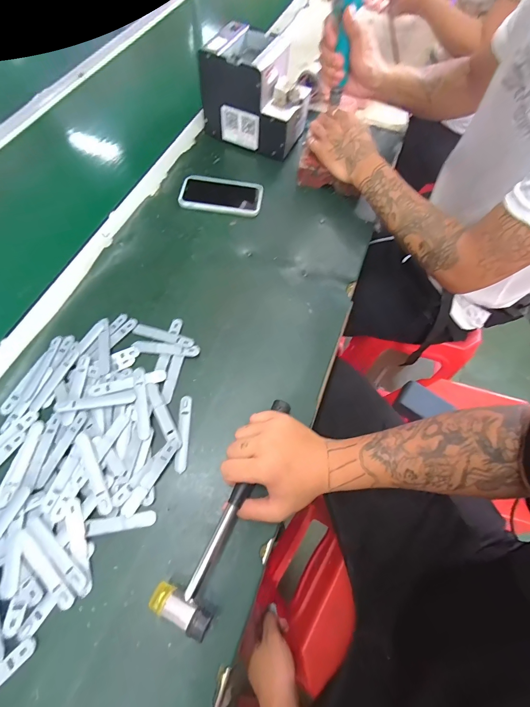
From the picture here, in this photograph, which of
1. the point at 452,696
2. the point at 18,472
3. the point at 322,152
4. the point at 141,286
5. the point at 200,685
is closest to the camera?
the point at 452,696

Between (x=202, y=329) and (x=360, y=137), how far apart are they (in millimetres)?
426

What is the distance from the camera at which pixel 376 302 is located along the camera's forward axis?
30.39 inches

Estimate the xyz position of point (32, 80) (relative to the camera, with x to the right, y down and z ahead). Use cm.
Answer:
(-64.8, -76.2, 89.7)

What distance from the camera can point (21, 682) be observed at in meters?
0.308

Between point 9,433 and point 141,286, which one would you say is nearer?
point 9,433

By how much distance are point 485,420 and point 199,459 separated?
32.7cm

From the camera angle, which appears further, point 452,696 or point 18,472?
point 18,472

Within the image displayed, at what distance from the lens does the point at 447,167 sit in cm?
63.8

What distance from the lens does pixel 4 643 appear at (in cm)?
31.7

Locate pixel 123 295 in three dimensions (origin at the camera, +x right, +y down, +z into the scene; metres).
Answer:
(-0.219, -0.089, 0.497)

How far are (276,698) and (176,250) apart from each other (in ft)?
2.155

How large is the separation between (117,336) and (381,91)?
2.071 feet

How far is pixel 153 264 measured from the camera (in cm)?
52.8

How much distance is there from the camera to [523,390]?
129.4cm

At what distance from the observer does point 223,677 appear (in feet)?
1.036

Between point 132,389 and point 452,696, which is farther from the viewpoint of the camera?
point 132,389

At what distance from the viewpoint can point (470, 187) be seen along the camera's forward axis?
1.781 ft

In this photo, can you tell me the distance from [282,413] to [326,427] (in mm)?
147

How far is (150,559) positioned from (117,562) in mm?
36

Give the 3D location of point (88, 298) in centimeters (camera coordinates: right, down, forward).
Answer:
(-26.8, -8.3, 48.7)

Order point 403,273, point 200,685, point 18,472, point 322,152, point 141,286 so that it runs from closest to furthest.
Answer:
point 200,685 → point 18,472 → point 141,286 → point 322,152 → point 403,273

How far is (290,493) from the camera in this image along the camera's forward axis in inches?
13.90
